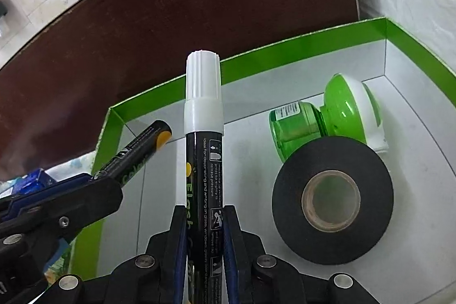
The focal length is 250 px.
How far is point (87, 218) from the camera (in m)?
0.10
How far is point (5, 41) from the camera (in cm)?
63.3
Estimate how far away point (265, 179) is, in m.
0.20
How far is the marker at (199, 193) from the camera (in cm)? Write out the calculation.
Actual size ≈ 1.5 cm
Edges: (186, 193), (222, 193)
Size in the image = 222 - 186 = 36 px
Distance from the camera = focal length × actual size / size in the image = 250 × 1.5 / 36 = 10.4 cm
